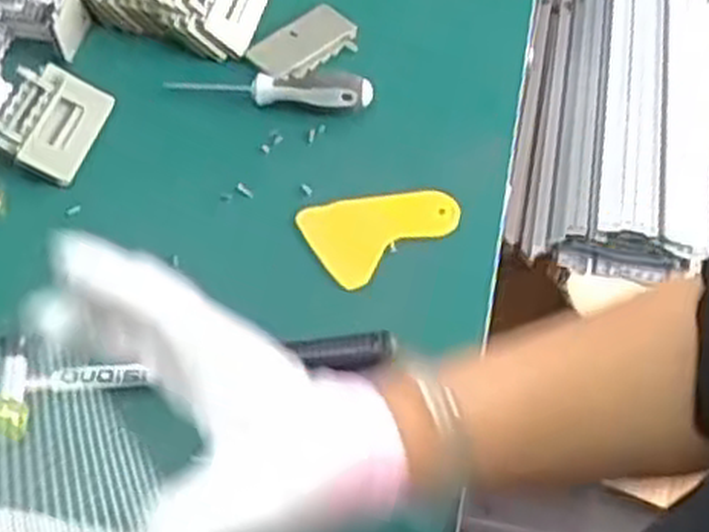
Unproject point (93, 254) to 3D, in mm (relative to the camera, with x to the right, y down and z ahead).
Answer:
(-101, -4, 361)

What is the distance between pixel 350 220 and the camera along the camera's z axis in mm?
640

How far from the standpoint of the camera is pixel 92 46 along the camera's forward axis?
737mm

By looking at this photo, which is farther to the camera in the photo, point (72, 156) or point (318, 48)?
point (318, 48)

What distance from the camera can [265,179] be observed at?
0.671m

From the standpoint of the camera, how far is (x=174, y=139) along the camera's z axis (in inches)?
26.65

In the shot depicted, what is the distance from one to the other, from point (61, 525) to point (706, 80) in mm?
1171

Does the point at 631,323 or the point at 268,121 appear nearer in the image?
the point at 631,323

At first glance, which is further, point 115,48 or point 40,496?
point 115,48

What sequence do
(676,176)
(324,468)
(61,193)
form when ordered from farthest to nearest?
(676,176)
(61,193)
(324,468)

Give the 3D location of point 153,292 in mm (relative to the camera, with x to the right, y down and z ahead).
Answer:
(-80, 11, 371)

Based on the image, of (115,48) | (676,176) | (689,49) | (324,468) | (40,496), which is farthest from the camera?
(676,176)

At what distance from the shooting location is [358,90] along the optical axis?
27.06 inches

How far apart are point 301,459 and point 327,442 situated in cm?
1.4

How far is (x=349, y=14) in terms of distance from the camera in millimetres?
758

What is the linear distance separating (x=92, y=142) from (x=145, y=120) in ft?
0.141

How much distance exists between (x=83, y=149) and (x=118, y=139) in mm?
26

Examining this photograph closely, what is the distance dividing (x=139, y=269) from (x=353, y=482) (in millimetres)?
121

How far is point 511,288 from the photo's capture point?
936 mm

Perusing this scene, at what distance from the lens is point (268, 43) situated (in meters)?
0.737

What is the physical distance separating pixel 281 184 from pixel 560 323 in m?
0.273

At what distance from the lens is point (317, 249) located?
2.059 ft

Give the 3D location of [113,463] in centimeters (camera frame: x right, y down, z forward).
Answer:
(-13.5, 11.1, 53.0)
